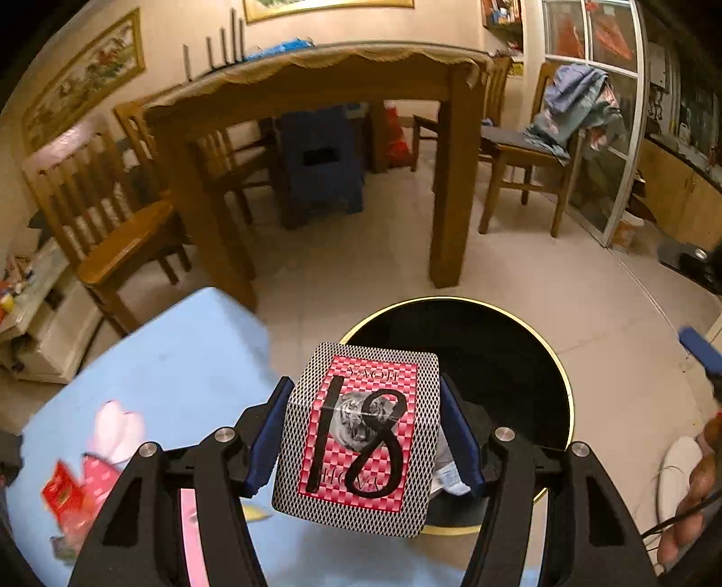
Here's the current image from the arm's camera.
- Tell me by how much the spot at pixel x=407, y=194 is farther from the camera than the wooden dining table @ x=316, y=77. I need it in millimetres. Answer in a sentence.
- The spot at pixel x=407, y=194 is 1069 mm farther back.
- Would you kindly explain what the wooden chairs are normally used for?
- They are normally used for sitting on.
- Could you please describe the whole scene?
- A gripper holds a patterned box marked with a black number 18, with a round black container and a light blue printed cloth below it. Behind them, a wooden table and several chairs stand on a pale floor, with clothes draped over one chair. Framed pictures hang on the walls, and a glass-paned door is on the right.
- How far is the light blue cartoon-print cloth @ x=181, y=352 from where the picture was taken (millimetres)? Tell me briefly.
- 238 mm, roughly.
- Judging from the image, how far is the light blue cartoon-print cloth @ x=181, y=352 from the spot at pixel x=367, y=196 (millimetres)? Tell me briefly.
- About 1476 mm.
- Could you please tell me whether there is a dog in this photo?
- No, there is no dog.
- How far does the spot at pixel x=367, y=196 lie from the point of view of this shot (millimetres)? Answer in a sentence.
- That's 1514 mm.
